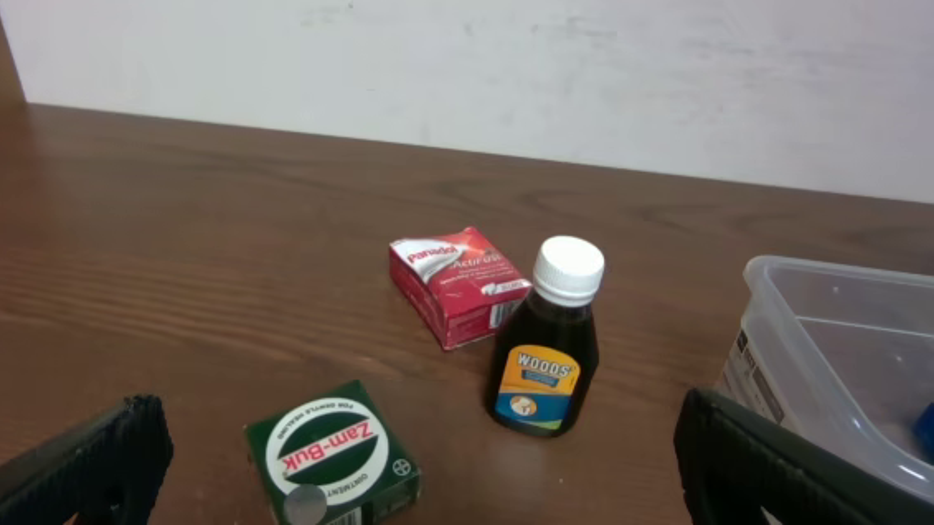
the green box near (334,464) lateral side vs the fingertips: left
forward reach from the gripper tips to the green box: 98 mm
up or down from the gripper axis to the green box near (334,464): down
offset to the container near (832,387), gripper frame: right 159 mm, then down 68 mm, then forward 82 mm
